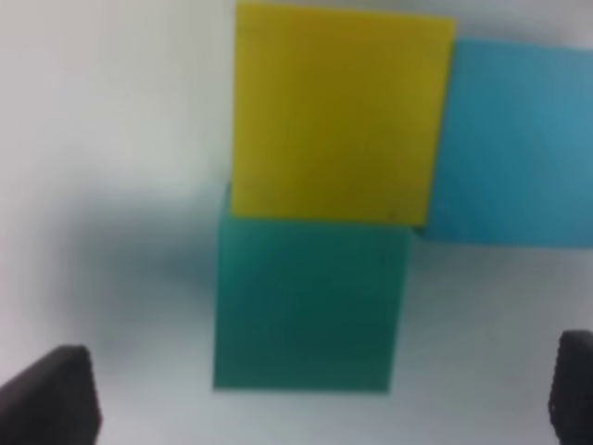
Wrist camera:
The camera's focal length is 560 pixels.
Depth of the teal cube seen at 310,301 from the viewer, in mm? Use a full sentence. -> The teal cube seen at 310,301 has a depth from the camera of 123 mm.
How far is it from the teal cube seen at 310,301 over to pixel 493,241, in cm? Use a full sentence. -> As the crow flies, the teal cube seen at 310,301 to pixel 493,241 is 4.2 cm.
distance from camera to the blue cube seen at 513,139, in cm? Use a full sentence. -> The blue cube seen at 513,139 appears at a camera distance of 12.0 cm.
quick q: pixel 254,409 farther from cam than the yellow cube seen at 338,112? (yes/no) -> Yes
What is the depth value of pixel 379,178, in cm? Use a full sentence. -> Relative to the camera, pixel 379,178 sits at a depth of 11.6 cm.
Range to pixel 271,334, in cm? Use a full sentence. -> The z-distance from the camera to pixel 271,334 is 12.4 cm.
